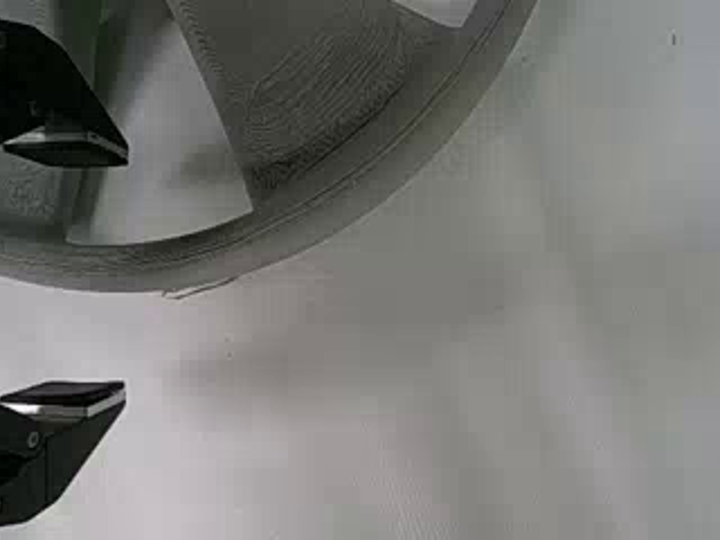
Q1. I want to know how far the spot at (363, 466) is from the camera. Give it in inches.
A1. The camera is 7.3 in from the spot at (363, 466).

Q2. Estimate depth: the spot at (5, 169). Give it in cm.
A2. Looks like 17.1 cm.

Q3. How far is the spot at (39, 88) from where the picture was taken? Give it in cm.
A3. Roughly 11.0 cm.

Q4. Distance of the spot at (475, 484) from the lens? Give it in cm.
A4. Roughly 18.2 cm.

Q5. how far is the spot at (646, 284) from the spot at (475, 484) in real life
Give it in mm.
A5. Roughly 95 mm.

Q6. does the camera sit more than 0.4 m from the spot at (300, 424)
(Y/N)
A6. N.

